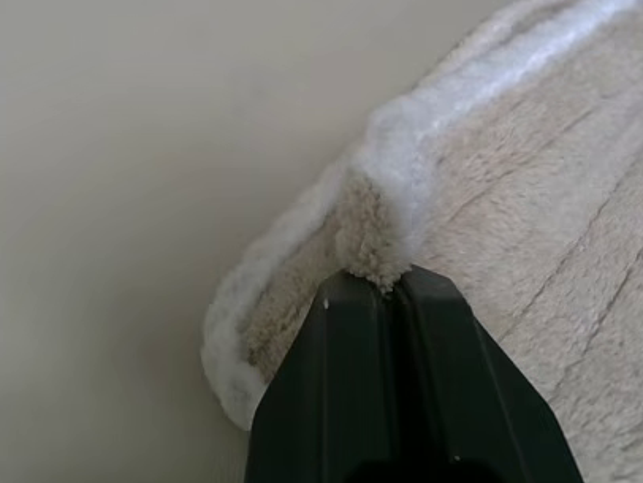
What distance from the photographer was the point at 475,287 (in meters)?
0.101

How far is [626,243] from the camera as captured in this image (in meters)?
0.114

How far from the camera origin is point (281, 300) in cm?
9.8

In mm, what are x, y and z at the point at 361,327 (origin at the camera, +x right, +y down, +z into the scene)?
(5, 10, 72)

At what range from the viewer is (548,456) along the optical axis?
0.062 metres

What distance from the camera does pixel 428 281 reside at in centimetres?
8.0

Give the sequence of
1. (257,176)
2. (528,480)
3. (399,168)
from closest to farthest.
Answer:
(528,480) → (399,168) → (257,176)

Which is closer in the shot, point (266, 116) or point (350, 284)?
point (350, 284)

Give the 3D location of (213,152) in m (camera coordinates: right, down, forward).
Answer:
(-0.025, -0.020, 0.142)

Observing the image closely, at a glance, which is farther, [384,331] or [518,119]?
[518,119]

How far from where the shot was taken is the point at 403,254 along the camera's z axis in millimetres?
83

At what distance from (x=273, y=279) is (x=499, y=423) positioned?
47 millimetres

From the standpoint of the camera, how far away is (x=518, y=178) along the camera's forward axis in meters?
0.112

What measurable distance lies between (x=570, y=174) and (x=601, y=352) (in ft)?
0.112

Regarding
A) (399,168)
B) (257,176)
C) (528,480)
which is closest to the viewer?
(528,480)

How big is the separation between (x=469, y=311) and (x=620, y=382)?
3.9cm

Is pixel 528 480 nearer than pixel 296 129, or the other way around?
pixel 528 480

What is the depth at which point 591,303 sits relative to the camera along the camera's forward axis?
0.105m

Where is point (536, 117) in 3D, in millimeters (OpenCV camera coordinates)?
(41, -24, 119)

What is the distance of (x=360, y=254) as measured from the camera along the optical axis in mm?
83

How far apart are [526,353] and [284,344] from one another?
3.7 cm
